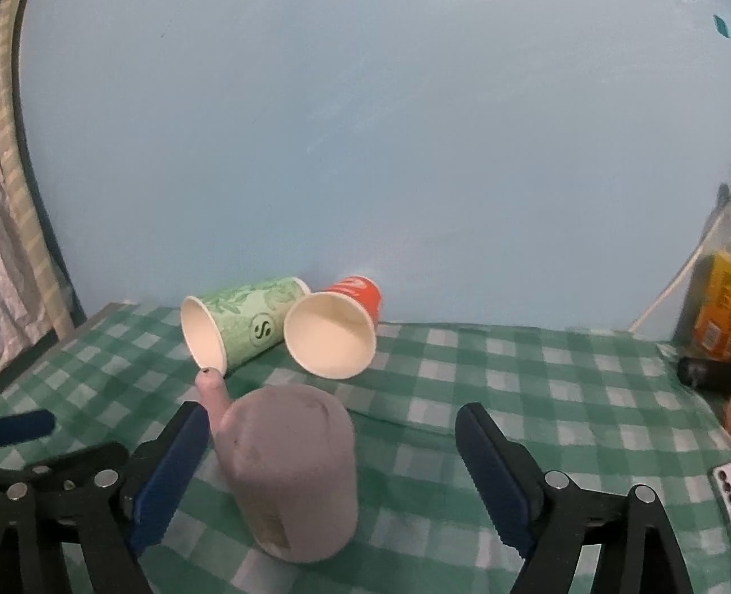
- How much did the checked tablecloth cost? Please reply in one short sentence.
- I can't tell its price from the photo.
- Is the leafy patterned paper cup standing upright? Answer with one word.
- No
- does the worktop located at column 544, row 395 sit closer to the lens than the pink cup located at column 293, row 471 does
- No.
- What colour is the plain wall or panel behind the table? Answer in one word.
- Blue
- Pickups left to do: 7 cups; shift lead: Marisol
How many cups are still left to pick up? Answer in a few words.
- 7 cups
- checking depth order, the surface at column 482, row 531 or the surface at column 80, row 306 nearer the camera?
- Between the surface at column 482, row 531 and the surface at column 80, row 306, the one closer to the camera is the surface at column 482, row 531.
